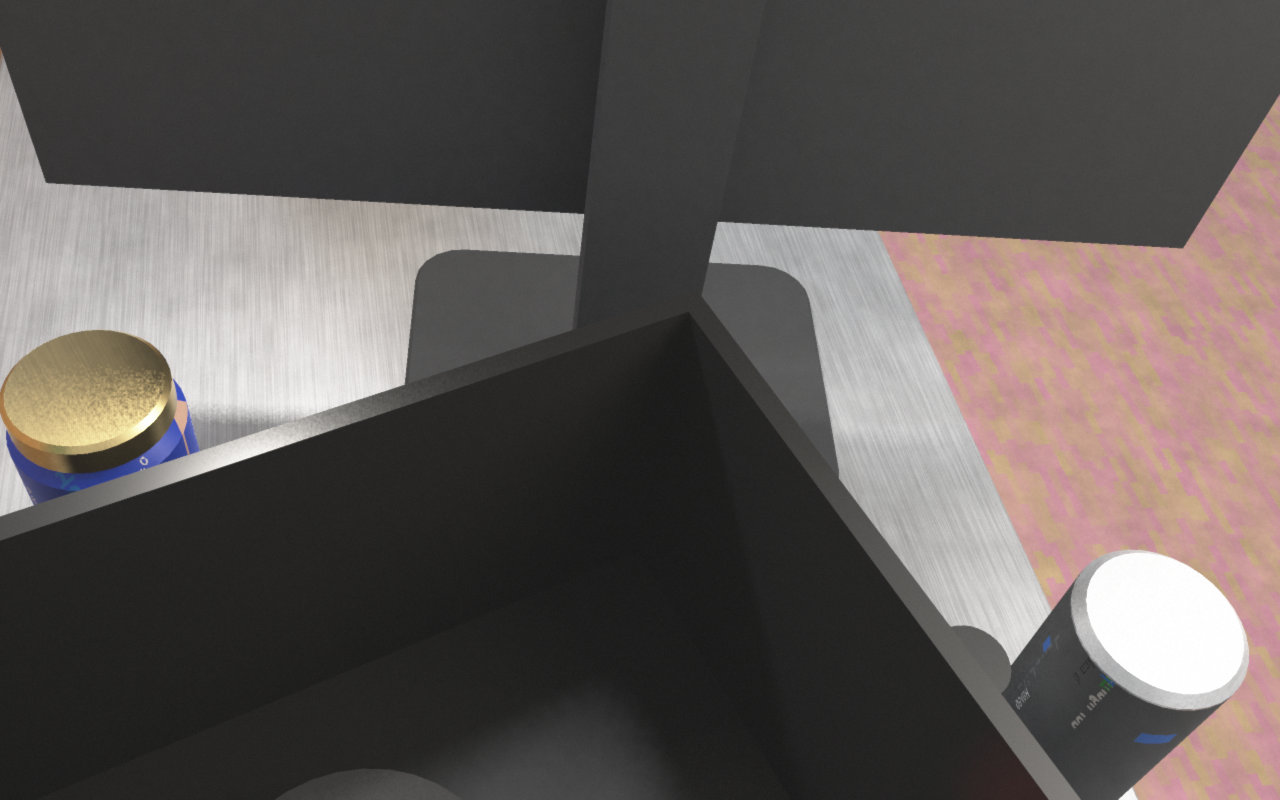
[request] At what distance from the camera does the spot at (x=590, y=538) appear?
A: 29cm
B: 55cm
C: 8cm
D: 16cm
[reply] B
[request] If you measured from the camera, would the spot at (x=1022, y=767) or the can at (x=1126, y=669) be closer?
A: the spot at (x=1022, y=767)
B: the can at (x=1126, y=669)
[reply] A
[request] Which is the closer of the two, the monitor at (x=660, y=133) or the spot at (x=1149, y=781)?
A: the monitor at (x=660, y=133)
B: the spot at (x=1149, y=781)
[reply] A
[request] depth from camera for the spot at (x=563, y=502)
A: 52cm
B: 24cm
C: 11cm
[reply] A
[request] Estimate depth: the spot at (x=1245, y=565).
A: 418cm
B: 655cm
C: 267cm
D: 170cm
[reply] D
